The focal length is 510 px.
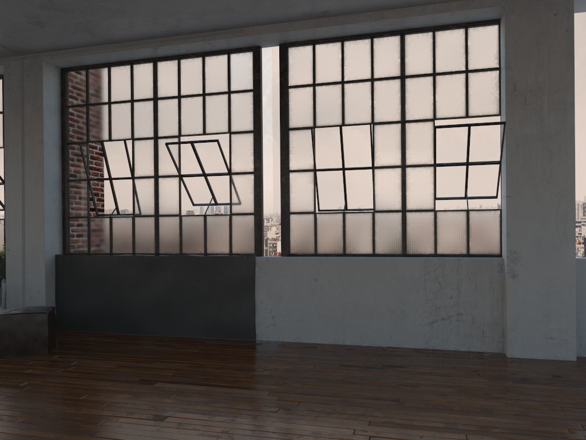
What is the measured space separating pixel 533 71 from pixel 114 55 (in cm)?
438

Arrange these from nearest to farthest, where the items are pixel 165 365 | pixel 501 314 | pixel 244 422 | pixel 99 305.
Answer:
1. pixel 244 422
2. pixel 165 365
3. pixel 501 314
4. pixel 99 305

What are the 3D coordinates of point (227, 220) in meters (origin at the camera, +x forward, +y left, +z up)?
(5.65, 0.73, 0.15)

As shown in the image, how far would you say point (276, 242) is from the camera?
111 ft

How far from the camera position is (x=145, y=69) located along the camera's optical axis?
5908 mm

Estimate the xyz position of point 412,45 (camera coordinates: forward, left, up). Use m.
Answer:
(5.10, -1.20, 1.90)

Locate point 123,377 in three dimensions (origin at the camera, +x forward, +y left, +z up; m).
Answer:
(4.05, 1.35, -1.15)

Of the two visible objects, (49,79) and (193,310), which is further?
(49,79)

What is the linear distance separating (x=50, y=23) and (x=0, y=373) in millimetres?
3378

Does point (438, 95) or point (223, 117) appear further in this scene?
point (223, 117)

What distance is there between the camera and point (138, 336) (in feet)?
18.6

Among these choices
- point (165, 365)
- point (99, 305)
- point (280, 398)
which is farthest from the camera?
point (99, 305)

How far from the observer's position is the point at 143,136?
19.4 feet

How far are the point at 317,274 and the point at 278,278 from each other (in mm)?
416

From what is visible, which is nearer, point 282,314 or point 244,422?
point 244,422

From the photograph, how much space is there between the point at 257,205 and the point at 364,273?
1380 millimetres

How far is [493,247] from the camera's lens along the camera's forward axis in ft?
16.1

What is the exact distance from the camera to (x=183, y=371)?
4213mm

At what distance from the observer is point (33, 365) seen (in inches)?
175

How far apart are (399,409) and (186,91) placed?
417cm

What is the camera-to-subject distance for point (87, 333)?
5.87 meters

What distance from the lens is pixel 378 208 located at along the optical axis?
5201 millimetres

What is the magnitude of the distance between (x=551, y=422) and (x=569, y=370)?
131 centimetres
